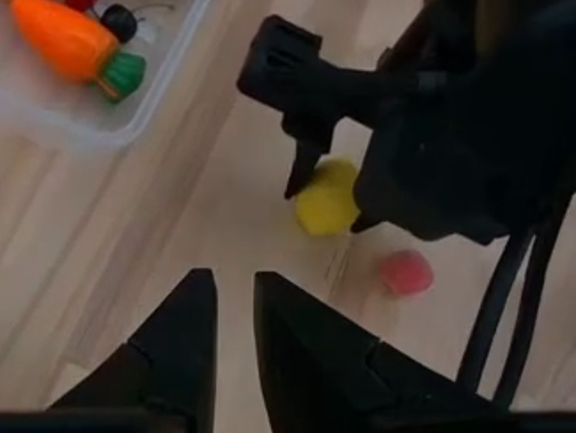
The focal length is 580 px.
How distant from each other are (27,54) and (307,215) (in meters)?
0.206

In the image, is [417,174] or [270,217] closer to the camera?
[417,174]

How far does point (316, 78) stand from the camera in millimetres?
281

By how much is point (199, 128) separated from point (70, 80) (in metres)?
0.089

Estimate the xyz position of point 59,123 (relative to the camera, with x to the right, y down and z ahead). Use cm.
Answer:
(-11.5, -4.7, 27.4)

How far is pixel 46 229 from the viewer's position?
313 mm

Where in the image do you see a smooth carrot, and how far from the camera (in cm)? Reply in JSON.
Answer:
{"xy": [71, 39], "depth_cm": 31.9}

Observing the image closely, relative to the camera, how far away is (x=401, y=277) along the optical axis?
389mm

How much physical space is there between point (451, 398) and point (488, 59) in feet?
0.479

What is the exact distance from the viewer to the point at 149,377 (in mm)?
65

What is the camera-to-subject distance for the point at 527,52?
7.14 inches

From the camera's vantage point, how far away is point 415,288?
0.390m

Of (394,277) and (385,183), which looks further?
(394,277)

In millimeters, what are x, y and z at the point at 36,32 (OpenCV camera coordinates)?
(-149, -109, 318)

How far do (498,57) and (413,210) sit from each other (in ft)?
0.289

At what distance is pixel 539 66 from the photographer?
0.605 feet

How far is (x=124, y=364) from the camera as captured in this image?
6.7cm

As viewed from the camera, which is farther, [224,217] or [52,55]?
[224,217]
